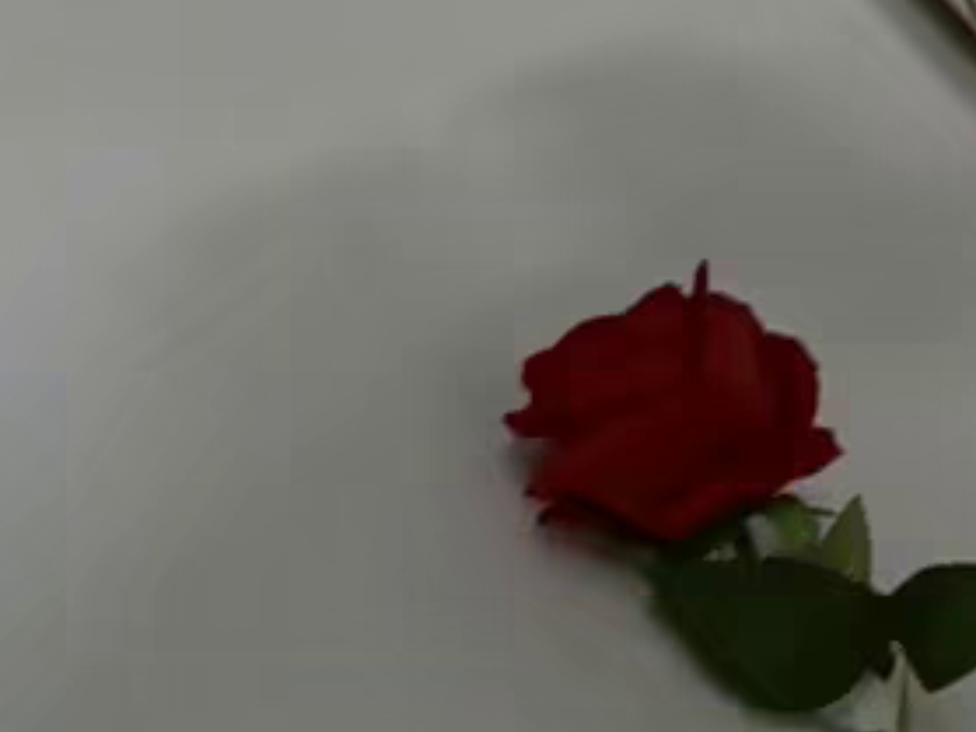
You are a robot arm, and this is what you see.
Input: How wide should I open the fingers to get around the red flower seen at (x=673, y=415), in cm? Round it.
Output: It's about 8 cm across.
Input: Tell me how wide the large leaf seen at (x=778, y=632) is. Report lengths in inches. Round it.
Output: Something like 2 in.
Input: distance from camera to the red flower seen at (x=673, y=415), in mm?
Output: 343 mm, roughly.
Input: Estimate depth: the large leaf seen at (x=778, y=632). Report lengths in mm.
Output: It's roughly 365 mm from the lens.
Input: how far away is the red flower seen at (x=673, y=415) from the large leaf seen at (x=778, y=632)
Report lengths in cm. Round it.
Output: I get 7 cm.
